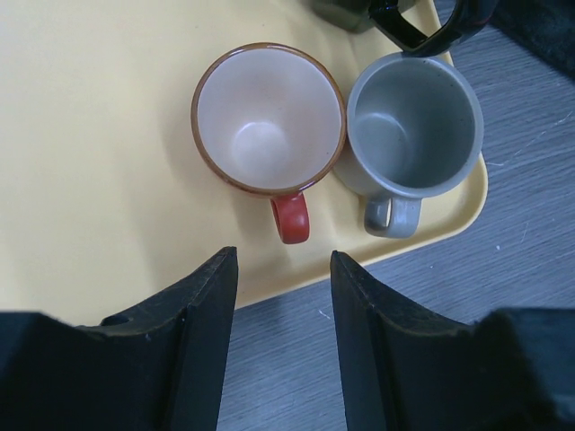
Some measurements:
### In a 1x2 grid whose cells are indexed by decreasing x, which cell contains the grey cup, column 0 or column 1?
column 0

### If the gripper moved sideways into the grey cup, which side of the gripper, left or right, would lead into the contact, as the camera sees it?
right

